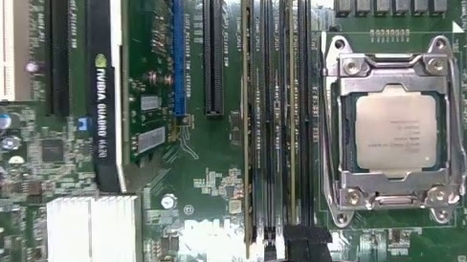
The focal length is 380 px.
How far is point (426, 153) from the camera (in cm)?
20.1
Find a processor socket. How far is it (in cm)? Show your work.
Pixel: (396, 133)
Edges: (393, 54), (393, 207)
Span in the image = 207 - 54 = 153 px
Real span: about 8.3 cm
Distance = focal length * real span / span in the image = 380 * 8.3 / 153 = 20.6 cm
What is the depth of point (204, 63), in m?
0.201
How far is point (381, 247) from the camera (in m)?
0.207
